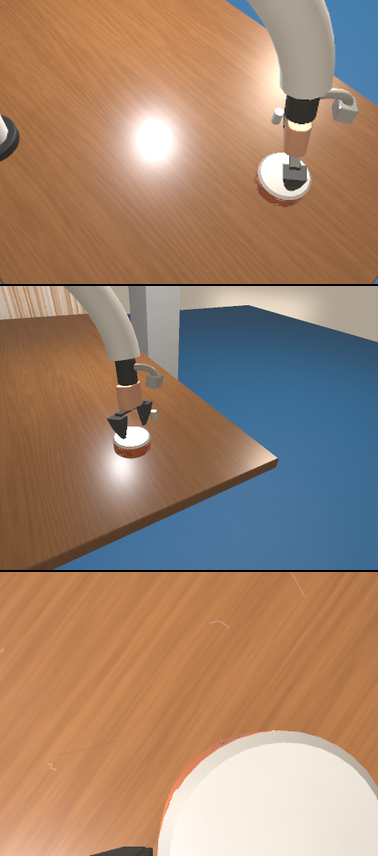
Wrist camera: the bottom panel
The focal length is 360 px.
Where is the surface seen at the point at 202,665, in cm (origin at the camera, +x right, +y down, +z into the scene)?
(0.6, -2.0, 15.2)

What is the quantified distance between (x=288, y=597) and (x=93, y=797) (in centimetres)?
11.7

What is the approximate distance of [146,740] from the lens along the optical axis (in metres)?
0.149

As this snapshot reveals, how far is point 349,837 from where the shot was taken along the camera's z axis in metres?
0.115

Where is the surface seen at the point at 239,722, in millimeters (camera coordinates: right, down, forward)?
(22, 4, 151)

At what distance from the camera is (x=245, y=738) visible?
0.119 meters

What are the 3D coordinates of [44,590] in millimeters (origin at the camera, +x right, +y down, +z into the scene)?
(-54, -47, 151)

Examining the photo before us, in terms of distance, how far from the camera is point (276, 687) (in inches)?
6.01

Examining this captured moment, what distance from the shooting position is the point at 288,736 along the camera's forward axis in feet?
0.387

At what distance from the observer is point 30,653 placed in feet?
0.491

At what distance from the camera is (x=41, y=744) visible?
0.147m

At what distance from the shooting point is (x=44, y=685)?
0.149m

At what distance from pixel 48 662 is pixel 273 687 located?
0.298ft

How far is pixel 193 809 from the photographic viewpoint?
0.372 feet
